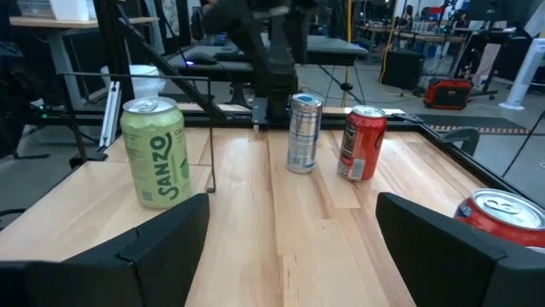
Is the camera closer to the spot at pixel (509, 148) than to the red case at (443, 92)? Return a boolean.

true

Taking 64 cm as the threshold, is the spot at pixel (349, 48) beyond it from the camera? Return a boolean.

true

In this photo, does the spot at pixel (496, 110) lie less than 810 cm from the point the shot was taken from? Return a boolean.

true

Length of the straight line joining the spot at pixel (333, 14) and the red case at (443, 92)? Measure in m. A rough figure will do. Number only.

2.94

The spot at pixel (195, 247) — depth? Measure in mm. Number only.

92

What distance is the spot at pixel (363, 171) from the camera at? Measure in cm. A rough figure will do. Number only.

47

